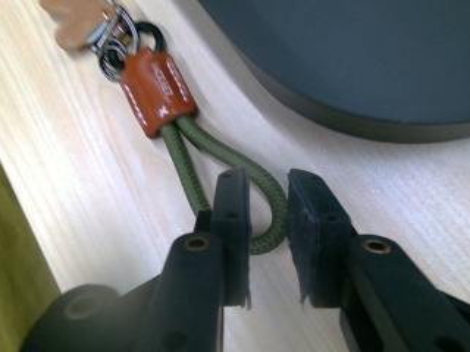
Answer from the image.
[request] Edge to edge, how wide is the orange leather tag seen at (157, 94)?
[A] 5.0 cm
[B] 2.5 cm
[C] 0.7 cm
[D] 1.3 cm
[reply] B
